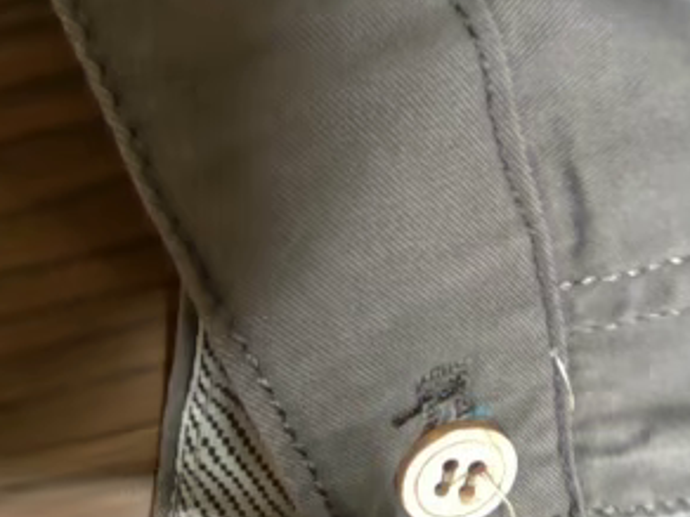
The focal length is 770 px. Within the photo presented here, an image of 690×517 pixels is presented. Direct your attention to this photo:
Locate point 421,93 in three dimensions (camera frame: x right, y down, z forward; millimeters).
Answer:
(9, -19, 91)

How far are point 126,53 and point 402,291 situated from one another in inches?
1.70

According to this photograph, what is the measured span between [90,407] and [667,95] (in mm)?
83

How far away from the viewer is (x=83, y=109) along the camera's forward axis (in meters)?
0.084

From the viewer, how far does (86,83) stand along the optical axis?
8.3cm

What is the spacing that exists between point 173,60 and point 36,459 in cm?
5.2

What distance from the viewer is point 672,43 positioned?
9.7cm

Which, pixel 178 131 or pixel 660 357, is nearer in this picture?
pixel 178 131

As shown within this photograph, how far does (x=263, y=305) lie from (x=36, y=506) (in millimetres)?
39

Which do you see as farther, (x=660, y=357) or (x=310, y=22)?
(x=660, y=357)

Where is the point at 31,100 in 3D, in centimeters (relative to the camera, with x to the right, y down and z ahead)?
(-3.3, -1.7, 8.2)

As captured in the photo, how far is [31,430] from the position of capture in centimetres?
9.3

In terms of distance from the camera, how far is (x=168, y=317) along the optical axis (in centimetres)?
9.3

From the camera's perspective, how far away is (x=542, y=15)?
0.092 m

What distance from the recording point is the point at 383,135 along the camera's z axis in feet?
0.302

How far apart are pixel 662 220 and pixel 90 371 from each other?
77 mm

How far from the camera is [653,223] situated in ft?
0.338

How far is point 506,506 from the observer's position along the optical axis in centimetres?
11.0

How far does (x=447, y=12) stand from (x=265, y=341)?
4.5 centimetres

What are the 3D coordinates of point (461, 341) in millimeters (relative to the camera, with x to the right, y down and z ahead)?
(16, 11, 102)
